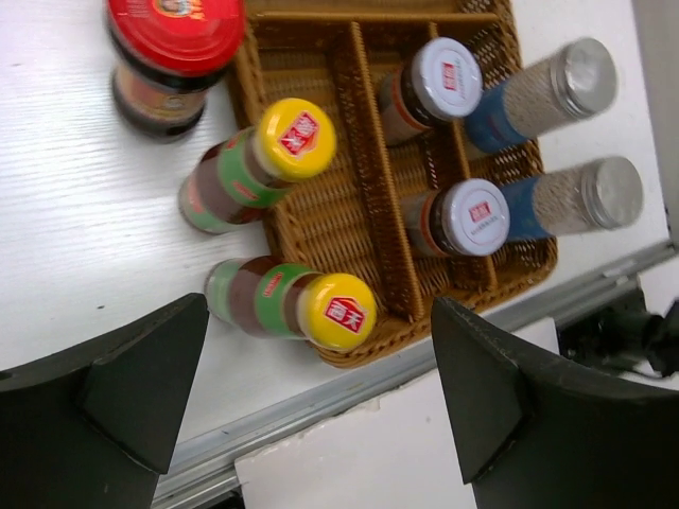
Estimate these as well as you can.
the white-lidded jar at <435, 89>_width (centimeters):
5.5
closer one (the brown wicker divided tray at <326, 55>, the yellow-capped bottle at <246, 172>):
yellow-capped bottle
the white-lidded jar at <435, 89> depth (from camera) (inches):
12.3
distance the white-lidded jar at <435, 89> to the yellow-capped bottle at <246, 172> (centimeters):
19.1
